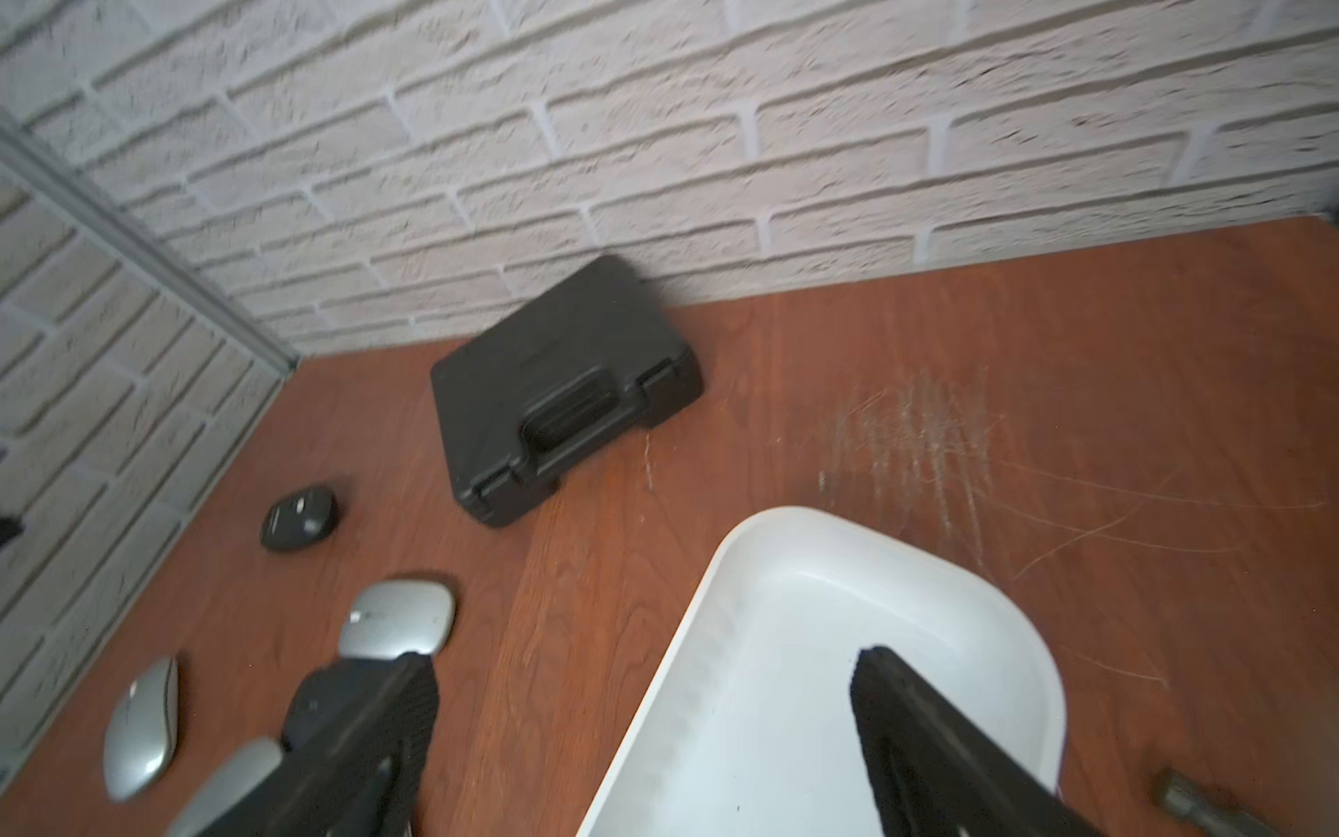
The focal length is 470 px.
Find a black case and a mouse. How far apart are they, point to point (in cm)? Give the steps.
Black case: pixel (583, 367), depth: about 41.4 cm
Mouse: pixel (137, 745), depth: about 41.3 cm
Gap across the image: about 50.2 cm
Depth gap = 41.4 - 41.3 = 0.1 cm
Total distance = sqrt(gap across the image^2 + depth gap^2) = sqrt(50.2^2 + 0.1^2) = 50.2 cm
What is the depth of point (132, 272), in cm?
63.0
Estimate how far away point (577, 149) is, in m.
0.44
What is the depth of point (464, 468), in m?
0.40
